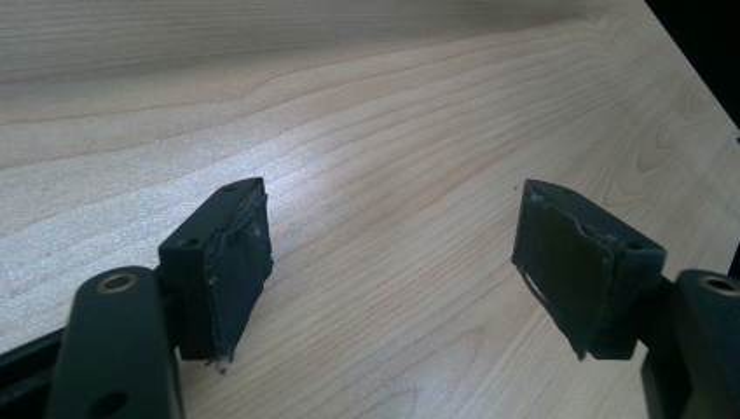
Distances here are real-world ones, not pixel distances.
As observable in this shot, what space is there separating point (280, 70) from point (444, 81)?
93 mm

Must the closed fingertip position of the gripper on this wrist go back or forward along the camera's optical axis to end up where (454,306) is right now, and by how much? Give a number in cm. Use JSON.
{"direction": "forward", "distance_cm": 3.7}

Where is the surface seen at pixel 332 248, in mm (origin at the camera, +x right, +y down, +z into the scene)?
(-13, 14, 134)

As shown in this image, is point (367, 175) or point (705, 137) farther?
point (705, 137)

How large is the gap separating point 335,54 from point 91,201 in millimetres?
114

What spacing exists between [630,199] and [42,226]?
0.30 metres

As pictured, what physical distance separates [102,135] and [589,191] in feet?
0.81

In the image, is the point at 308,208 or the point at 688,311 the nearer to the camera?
the point at 688,311

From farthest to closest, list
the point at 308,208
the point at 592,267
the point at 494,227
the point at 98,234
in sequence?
the point at 494,227 > the point at 308,208 > the point at 98,234 > the point at 592,267

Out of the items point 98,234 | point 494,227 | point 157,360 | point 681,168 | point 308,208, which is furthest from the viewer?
point 681,168

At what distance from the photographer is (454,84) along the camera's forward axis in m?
0.21

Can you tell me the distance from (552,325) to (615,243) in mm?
115

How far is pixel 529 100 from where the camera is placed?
239mm

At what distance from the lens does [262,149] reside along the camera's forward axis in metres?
0.14

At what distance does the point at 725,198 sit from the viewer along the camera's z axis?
1.115ft

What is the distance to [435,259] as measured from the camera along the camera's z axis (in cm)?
15.4

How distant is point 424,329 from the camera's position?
139mm

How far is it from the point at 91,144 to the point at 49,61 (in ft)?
0.10

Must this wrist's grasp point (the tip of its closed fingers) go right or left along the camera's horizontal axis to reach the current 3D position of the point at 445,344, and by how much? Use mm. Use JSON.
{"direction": "right", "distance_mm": 18}

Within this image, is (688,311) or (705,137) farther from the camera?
(705,137)

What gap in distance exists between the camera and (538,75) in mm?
258

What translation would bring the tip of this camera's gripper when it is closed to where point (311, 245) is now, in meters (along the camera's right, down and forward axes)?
(-0.030, 0.006, 0.018)

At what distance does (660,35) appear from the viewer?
443 millimetres

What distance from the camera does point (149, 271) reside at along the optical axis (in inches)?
2.77

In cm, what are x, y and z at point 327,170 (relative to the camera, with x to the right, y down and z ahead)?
(-1.6, -1.5, 14.5)

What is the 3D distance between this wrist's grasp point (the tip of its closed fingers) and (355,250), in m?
0.03

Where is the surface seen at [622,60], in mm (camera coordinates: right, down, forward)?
(237, -139, 350)
